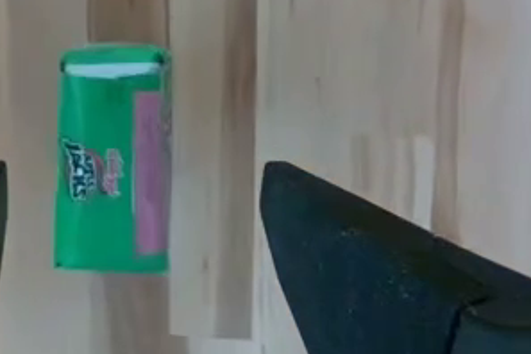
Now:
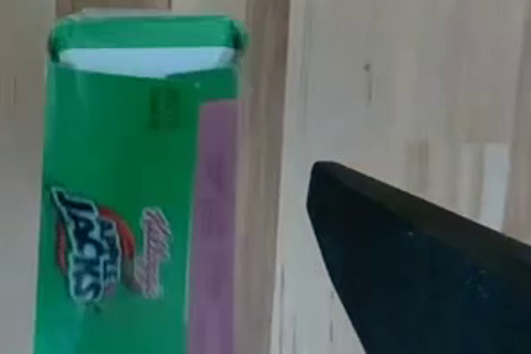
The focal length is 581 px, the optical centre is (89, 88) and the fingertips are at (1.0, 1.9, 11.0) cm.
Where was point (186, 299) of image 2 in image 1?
[133, 199]
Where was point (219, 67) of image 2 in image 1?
[148, 73]
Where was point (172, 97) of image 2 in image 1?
[119, 88]
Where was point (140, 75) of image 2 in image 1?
[104, 77]
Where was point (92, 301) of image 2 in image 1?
[82, 199]
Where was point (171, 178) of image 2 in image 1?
[120, 131]
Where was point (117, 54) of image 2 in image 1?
[95, 67]
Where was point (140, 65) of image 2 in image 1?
[106, 72]
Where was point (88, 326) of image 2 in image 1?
[81, 214]
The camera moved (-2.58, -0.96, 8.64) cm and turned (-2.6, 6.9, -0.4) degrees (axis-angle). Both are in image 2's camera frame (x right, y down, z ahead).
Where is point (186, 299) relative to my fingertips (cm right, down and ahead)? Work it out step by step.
In image 1: (133, 199)
Lens distortion: small
Without the rotation = (133, 199) rotated by (2.6, -6.9, 0.4) degrees = (62, 172)
Disparity in y = 172 - 299 = -127 px
Pixels from centre = 172 - 88 = 84 px
Depth = (focal length · move down - pixels from centre · move ahead) / disparity = (581 · (-0.96) - 84 · 8.64) / (-127) = (-557.76 - 725.76) / (-127) = -1283.52 / (-127) = 10.1 cm
Right of the camera = (x - centre x) · depth / focal length = (186 - 89) · 10.1 / 581 = 1.7 cm
Down from the camera = (y - centre y) · depth / focal length = (299 - 88) · 10.1 / 581 = 3.7 cm
From the fingertips = (right, down, depth) - fingertips = (1.7, 3.7, 10.1) - (1.0, 1.9, 11.0) = (0.7, 1.8, -0.9) cm
Would closing now pinch that exact spot? maybe
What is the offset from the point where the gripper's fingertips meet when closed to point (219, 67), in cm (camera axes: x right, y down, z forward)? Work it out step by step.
In image 1: (148, 73)
Lens distortion: small
Without the rotation = (148, 73) rotated by (2.6, -6.9, 0.4) degrees = (78, 47)
Disparity in x = 78 - 219 = -141 px
Pixels from centre = 78 - 89 = -11 px
Depth = (focal length · move right - pixels from centre · move ahead) / disparity = (581 · (-2.58) - (-11) · 8.64) / (-141) = (-1498.98 - (-95.04)) / (-141) = -1403.94 / (-141) = 10.0 cm
Right of the camera = (x - centre x) · depth / focal length = (219 - 89) · 10.0 / 581 = 2.2 cm
Down from the camera = (y - centre y) · depth / focal length = (67 - 88) · 10.0 / 581 = -0.4 cm
From the fingertips = (right, down, depth) - fingertips = (2.2, -0.4, 10.0) - (1.0, 1.9, 11.0) = (1.2, -2.3, -1.0) cm
Would closing now pinch that exact spot? no
